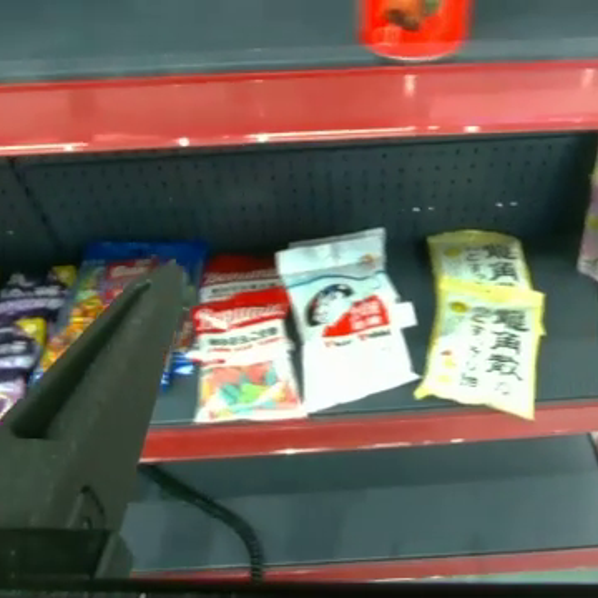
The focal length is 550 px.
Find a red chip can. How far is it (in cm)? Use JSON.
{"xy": [412, 30], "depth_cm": 31.5}
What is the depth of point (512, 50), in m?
0.326
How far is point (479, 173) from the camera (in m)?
0.752
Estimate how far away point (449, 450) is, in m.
1.022
